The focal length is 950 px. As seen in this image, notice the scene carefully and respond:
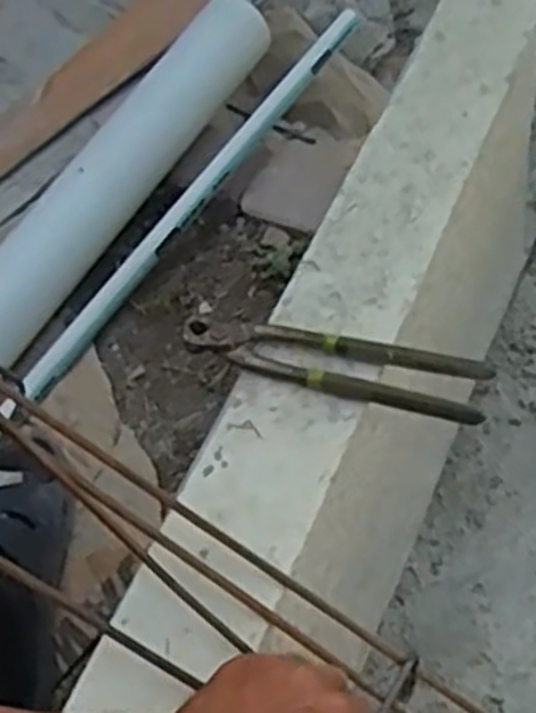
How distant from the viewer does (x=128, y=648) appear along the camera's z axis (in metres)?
0.591

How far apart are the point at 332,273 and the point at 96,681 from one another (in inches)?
13.03

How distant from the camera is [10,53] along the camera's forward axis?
121.7 cm

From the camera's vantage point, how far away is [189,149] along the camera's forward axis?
3.570ft

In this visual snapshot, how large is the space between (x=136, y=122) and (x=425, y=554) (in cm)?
56.9

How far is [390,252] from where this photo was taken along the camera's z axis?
2.380 ft

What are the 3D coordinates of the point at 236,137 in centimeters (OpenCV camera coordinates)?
(-3.4, -24.6, 108.2)

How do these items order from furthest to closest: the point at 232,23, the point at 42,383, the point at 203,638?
the point at 232,23, the point at 42,383, the point at 203,638

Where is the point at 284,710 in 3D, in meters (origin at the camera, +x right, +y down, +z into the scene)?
(0.009, 0.178, 0.478)

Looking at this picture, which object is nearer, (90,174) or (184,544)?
(184,544)

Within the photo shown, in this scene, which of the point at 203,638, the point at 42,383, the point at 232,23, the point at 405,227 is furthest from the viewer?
the point at 232,23

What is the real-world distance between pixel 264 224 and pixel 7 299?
0.942 feet

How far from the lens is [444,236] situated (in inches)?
28.95

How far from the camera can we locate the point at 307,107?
4.364 ft

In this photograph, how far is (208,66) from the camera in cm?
109.7

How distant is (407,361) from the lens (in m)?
0.669

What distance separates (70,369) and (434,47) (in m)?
0.476

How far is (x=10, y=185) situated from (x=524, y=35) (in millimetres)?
604

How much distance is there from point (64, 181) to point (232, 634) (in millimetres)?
595

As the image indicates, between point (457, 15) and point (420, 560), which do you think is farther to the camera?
point (420, 560)

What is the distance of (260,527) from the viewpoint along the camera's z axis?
2.055 feet

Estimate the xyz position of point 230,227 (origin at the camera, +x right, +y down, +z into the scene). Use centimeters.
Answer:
(-4.2, -14.8, 110.3)
